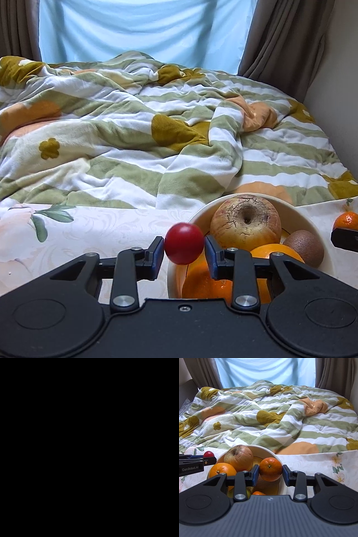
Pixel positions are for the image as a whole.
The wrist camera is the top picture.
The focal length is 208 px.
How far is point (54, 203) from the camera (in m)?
0.425
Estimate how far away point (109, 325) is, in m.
0.049
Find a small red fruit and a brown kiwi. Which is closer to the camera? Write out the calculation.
Small red fruit: pixel (184, 243), depth ~ 13.9 cm
Brown kiwi: pixel (303, 246), depth ~ 19.1 cm
Depths: 13.9 < 19.1
Answer: small red fruit
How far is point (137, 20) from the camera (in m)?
0.870
